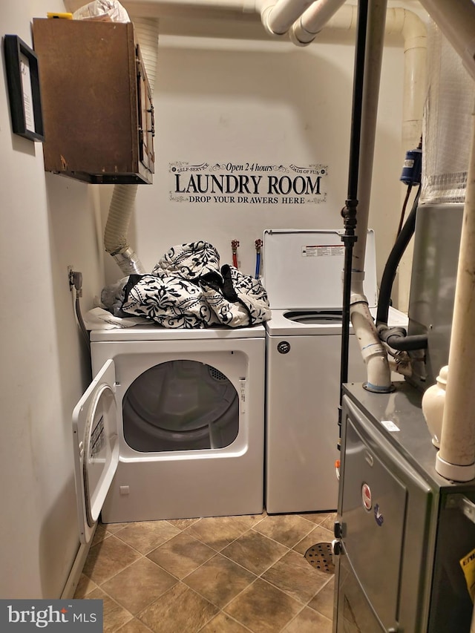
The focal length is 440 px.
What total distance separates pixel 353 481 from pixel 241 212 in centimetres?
176

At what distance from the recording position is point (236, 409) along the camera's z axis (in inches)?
84.0

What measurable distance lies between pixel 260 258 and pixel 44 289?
1404mm

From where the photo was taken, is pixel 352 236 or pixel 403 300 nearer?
pixel 352 236

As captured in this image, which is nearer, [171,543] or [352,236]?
[352,236]

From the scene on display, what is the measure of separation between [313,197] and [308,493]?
5.27 ft

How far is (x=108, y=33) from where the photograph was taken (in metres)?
1.42

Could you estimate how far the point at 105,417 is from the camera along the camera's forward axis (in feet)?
5.77

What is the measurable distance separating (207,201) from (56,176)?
101 centimetres

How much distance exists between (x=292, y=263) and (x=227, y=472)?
1153 millimetres

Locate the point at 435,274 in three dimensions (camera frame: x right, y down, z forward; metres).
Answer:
(0.46, -0.10, 1.02)

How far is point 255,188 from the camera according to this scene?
2.53 m

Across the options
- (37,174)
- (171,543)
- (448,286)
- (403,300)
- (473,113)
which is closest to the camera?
(473,113)

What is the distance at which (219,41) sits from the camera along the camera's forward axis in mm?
2369

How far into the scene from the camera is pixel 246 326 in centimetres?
198

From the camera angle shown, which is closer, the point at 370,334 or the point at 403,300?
the point at 370,334

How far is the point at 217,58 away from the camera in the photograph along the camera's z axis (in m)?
2.38

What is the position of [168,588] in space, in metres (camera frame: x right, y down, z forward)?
(-0.26, 1.03, 1.67)

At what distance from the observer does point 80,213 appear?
1.98 meters

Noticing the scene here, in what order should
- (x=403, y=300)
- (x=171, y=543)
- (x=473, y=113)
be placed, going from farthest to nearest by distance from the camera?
(x=403, y=300)
(x=171, y=543)
(x=473, y=113)

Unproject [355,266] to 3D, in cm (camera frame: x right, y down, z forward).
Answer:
(37, -16, 139)

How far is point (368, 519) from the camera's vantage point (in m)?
1.04

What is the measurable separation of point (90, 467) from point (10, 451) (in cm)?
35
